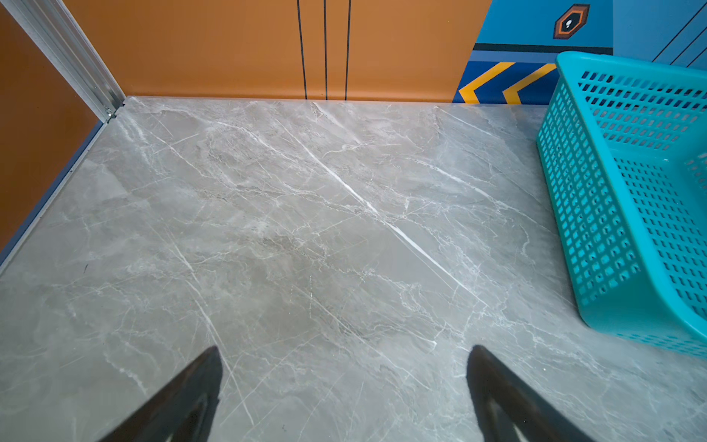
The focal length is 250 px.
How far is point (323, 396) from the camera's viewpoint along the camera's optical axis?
21.8 cm

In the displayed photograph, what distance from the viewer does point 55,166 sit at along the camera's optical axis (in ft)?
1.094

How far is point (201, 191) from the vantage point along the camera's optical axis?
0.318 meters

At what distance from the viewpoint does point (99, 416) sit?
200 millimetres

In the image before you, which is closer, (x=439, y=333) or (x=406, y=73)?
(x=439, y=333)

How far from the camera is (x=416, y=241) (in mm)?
301

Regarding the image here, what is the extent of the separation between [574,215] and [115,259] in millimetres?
502

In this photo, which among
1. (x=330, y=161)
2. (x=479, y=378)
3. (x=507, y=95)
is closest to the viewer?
(x=479, y=378)

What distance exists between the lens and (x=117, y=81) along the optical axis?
416 mm

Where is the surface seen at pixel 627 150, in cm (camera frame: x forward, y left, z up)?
(40.4, -42.5, 10.3)

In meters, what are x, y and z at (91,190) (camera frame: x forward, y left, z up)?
(0.308, 0.329, 0.035)

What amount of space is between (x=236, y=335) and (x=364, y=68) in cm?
41.2

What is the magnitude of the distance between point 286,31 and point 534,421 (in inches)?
18.29

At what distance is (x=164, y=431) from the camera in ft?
0.204

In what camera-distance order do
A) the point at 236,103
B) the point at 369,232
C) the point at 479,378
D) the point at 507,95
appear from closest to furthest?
the point at 479,378, the point at 369,232, the point at 236,103, the point at 507,95

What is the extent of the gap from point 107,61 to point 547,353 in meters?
0.695

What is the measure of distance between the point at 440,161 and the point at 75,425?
0.452 m

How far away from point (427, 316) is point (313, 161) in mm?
234

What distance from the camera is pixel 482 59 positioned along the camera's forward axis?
42.6cm

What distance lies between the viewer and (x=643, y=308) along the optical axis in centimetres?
20.7

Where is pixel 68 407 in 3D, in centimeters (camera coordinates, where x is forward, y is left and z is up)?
(20.2, 23.2, -14.2)

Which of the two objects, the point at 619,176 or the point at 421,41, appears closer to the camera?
the point at 619,176

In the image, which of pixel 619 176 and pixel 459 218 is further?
pixel 459 218
